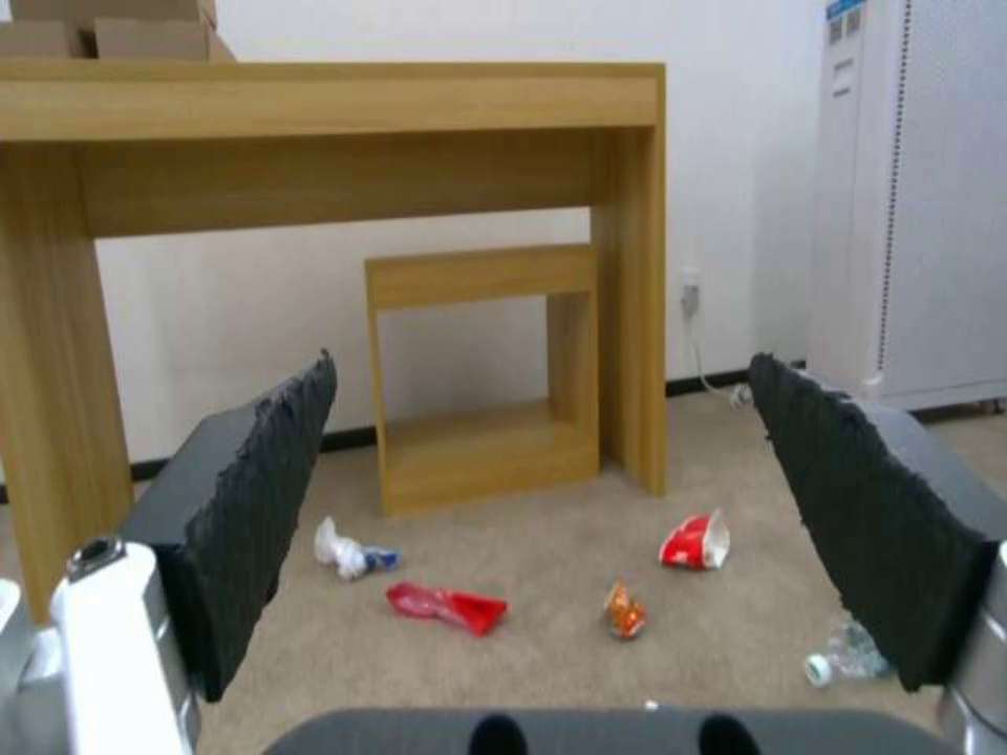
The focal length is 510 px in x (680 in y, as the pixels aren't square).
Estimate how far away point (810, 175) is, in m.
2.015
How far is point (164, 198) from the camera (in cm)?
123.9
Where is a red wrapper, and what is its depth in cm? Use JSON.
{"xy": [698, 543], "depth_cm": 100.1}
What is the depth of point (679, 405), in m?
1.892
